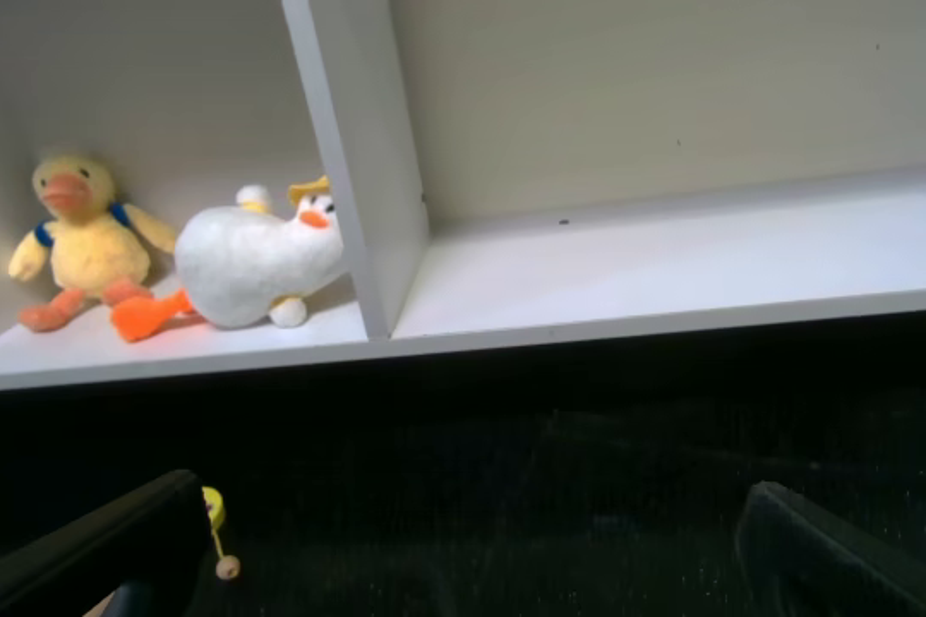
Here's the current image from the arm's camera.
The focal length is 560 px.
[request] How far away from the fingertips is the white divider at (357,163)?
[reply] About 22.9 centimeters from the white divider at (357,163).
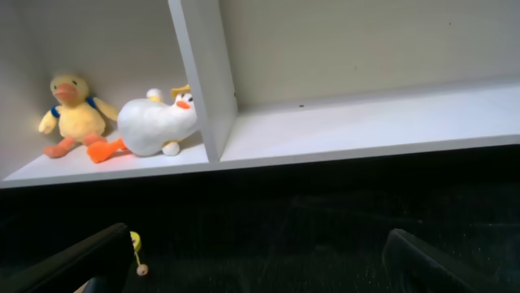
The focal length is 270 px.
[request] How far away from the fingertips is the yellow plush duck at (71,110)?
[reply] About 44.1 centimeters from the yellow plush duck at (71,110).
